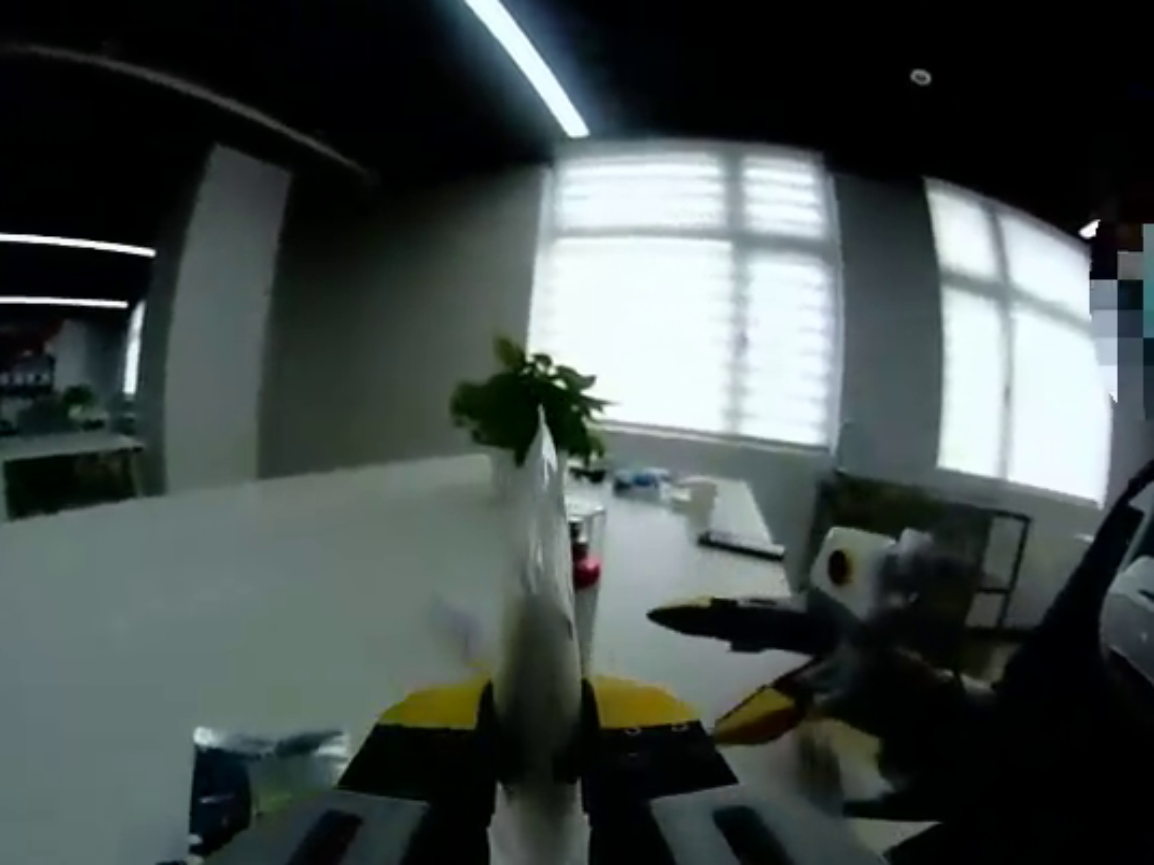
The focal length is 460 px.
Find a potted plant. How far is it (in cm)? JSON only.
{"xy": [496, 409], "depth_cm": 102.1}
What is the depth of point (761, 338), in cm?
211.9
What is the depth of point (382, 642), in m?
0.40
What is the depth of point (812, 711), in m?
0.21
